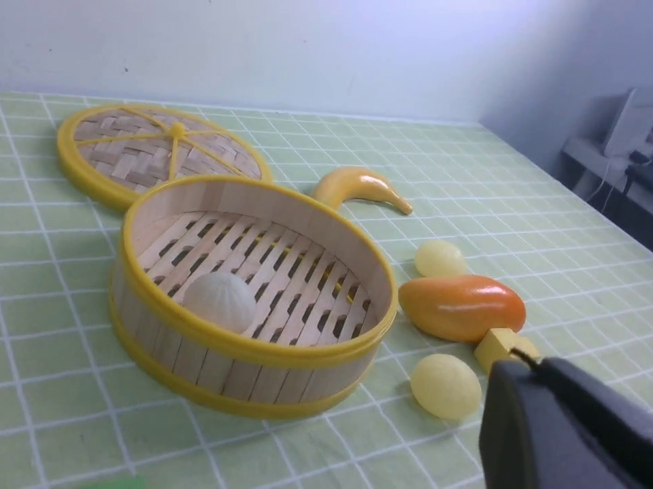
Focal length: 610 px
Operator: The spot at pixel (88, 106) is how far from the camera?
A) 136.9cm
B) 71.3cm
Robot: B
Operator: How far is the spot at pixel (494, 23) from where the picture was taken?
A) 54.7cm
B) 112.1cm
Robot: B
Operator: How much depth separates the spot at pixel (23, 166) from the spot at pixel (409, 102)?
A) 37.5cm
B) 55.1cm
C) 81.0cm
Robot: B
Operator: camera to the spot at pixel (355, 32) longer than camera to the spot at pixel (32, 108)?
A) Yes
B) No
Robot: A
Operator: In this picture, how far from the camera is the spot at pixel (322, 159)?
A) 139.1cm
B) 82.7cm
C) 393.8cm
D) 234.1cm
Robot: B
